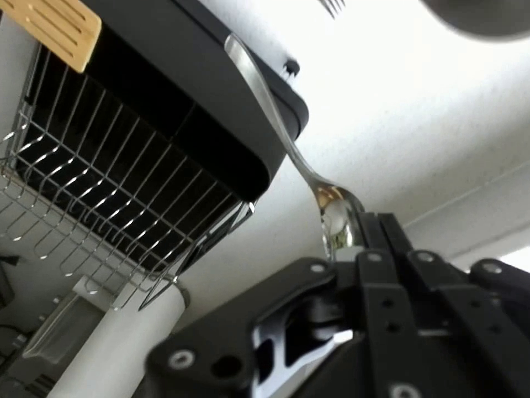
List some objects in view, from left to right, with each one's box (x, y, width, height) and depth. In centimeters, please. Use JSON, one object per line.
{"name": "white paper towel roll", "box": [48, 287, 137, 111], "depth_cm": 74.5}
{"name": "black plastic tray", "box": [84, 0, 224, 201], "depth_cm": 38.6}

